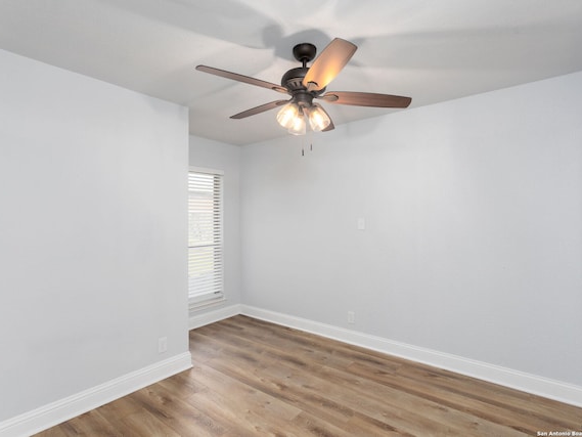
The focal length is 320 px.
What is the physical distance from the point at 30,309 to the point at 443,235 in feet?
10.7

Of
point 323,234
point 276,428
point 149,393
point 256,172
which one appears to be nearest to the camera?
point 276,428

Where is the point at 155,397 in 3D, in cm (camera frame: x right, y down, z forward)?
(-106, 140, 253)

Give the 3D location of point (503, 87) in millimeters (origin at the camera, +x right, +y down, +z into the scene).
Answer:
(1734, -1066, 2565)

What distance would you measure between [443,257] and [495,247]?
0.43m

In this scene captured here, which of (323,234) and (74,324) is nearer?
(74,324)

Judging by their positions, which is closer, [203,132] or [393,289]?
[393,289]

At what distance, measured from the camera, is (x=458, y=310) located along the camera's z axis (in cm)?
284

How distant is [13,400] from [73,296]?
0.68 meters

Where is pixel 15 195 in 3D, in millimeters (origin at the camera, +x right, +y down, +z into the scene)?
(-1775, -145, 2101)

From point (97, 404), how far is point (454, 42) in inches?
137

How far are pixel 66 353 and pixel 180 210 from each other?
138 cm

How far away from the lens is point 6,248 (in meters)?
2.06

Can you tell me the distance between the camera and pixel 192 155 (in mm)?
4031

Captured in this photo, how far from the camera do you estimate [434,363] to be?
2.95 metres

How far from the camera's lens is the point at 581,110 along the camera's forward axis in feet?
7.52

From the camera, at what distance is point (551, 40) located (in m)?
1.88

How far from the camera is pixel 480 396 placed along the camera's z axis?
245cm

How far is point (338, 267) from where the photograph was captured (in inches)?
143

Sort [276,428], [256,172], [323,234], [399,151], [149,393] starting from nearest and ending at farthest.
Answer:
[276,428] < [149,393] < [399,151] < [323,234] < [256,172]

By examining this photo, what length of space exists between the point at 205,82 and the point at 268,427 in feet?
8.31

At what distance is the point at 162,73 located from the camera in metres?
2.34

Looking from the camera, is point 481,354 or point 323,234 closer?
point 481,354
